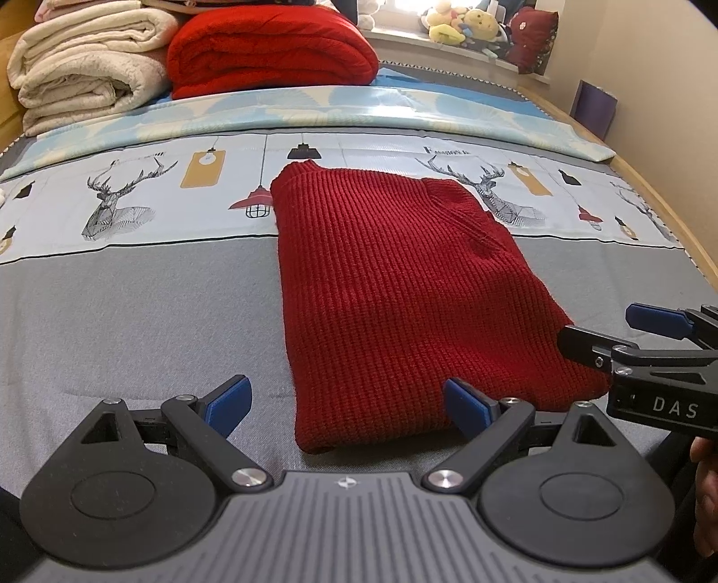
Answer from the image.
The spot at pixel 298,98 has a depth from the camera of 70.5 centimeters.
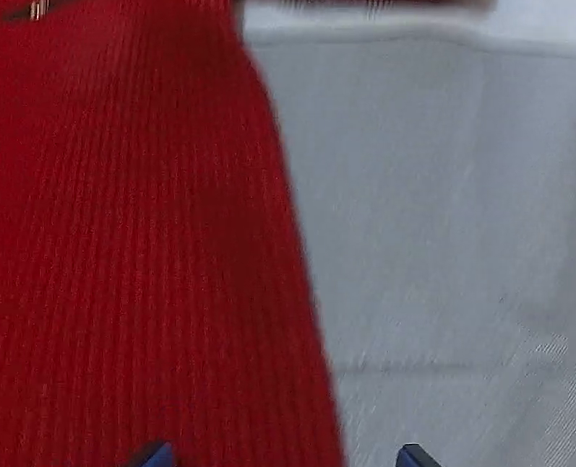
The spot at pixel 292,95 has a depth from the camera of 21.5 centimeters.
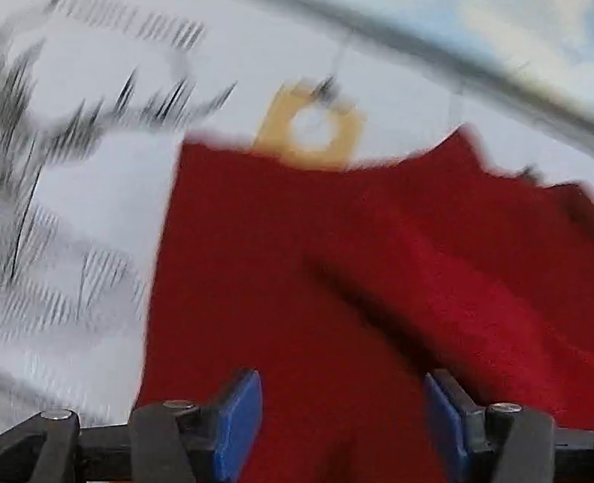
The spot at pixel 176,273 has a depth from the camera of 26.1 centimeters.
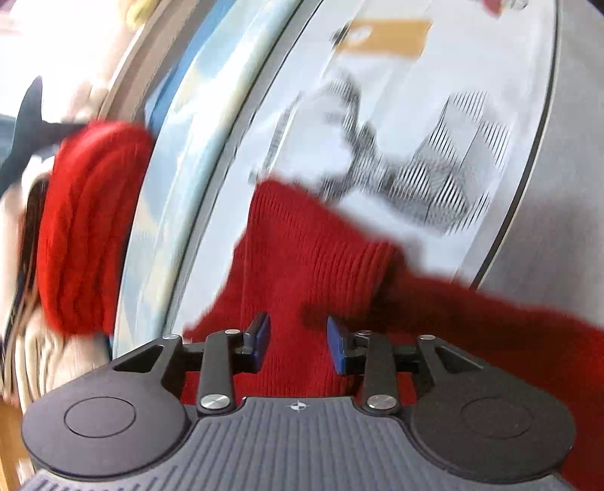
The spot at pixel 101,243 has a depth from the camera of 56.0 centimeters.
